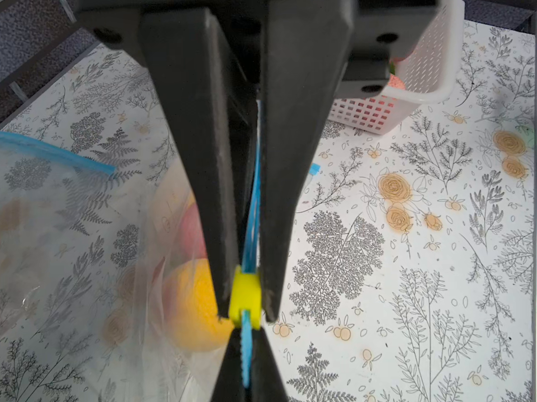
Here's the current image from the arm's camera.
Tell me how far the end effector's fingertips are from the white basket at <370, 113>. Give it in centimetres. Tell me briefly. Around 35.1 centimeters, I'd say.
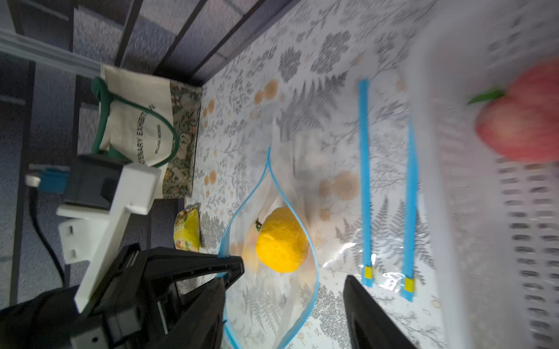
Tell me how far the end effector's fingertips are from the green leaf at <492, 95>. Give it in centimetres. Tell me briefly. Around 22.2 centimeters, I'd say.
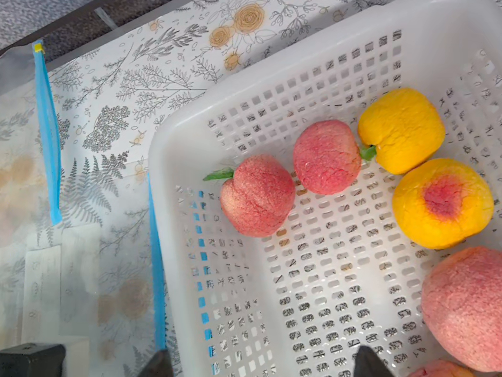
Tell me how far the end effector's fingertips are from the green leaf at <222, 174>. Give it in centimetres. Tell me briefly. Around 20.8 centimeters, I'd say.
